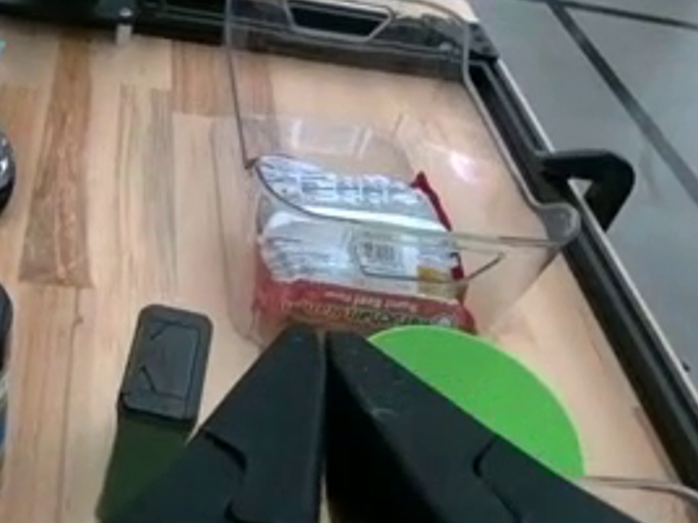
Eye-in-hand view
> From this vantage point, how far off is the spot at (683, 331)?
83.4 in
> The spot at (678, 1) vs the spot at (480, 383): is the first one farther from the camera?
yes
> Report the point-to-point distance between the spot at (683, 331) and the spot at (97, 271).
74.8 in
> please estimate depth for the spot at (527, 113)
27.8 in
